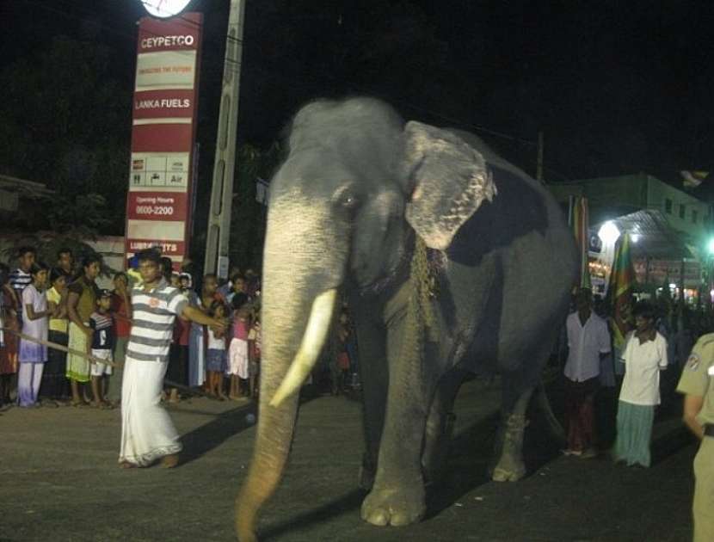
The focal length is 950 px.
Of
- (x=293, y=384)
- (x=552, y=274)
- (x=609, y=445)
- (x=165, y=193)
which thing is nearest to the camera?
(x=293, y=384)

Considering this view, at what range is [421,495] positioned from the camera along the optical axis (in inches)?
237

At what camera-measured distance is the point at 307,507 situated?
21.0 feet

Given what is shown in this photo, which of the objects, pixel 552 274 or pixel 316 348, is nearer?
pixel 316 348

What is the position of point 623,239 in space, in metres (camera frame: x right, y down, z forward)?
(3.75, -0.44, 13.38)

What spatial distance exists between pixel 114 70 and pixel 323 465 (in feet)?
83.0

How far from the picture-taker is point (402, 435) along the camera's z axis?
5953 mm

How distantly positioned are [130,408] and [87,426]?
2423 millimetres

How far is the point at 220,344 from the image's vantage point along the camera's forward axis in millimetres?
12680

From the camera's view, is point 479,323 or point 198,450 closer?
point 479,323

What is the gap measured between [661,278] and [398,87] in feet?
33.8

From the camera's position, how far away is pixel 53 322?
1116 cm

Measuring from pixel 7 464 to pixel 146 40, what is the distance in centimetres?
950

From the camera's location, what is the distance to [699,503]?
13.9ft

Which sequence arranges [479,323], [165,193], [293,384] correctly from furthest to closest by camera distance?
[165,193] → [479,323] → [293,384]

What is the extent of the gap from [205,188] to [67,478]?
19.8 metres

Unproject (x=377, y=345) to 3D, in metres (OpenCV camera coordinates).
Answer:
(0.14, 0.50, 6.41)

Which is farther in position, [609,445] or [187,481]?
[609,445]

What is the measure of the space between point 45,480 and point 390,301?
2.95m

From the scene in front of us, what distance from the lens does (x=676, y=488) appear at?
776cm

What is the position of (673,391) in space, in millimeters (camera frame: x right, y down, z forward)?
(5256, 2004, 15766)

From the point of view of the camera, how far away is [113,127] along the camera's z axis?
2581cm

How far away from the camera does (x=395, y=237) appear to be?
578 centimetres
